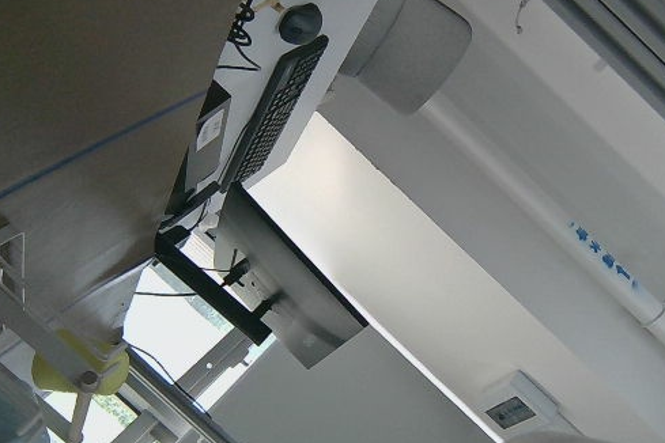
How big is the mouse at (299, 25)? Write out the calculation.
Actual span ≈ 6.3 cm
Opposite edges: (299, 6), (299, 44)
Apparent span = 44 - 6 = 38 px
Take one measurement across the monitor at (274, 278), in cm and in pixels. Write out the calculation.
Actual span ≈ 31.4 cm
Opposite edges: (219, 218), (338, 347)
Apparent span = sqrt((338 - 219)^2 + (347 - 218)^2) = 176 px
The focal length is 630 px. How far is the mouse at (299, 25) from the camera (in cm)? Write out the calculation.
Distance = focal length * actual span / apparent span = 630 * 6.3 / 38 = 104.4 cm
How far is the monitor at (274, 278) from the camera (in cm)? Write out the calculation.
Distance = focal length * actual span / apparent span = 630 * 31.4 / 176 = 112.4 cm
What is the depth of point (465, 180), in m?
2.563
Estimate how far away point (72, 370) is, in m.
0.578
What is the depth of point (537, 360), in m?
2.562
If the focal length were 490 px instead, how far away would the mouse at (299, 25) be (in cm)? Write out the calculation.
Distance = focal length * actual span / apparent span = 490 * 6.3 / 38 = 81.2 cm
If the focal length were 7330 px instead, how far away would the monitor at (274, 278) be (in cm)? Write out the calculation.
Distance = focal length * actual span / apparent span = 7330 * 31.4 / 176 = 1307.7 cm
